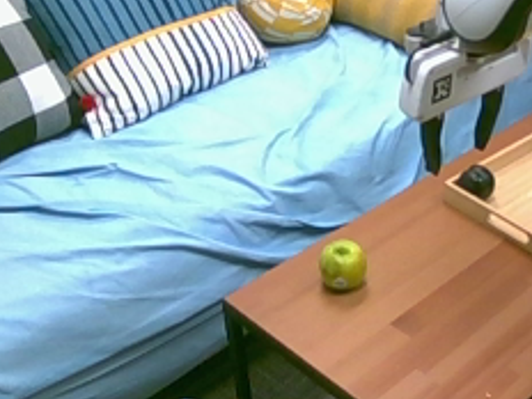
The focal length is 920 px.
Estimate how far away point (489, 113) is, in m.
1.166
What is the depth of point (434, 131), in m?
1.103
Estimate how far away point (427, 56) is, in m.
1.033
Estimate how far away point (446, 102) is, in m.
1.073
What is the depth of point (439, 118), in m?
1.091
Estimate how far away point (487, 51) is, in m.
0.922
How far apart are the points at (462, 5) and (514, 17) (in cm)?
5.5
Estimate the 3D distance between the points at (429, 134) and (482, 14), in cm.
25.2
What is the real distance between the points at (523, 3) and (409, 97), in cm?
22.3
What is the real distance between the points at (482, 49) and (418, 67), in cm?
12.7
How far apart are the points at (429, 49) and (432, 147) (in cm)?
14.0
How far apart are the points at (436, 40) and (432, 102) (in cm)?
7.1
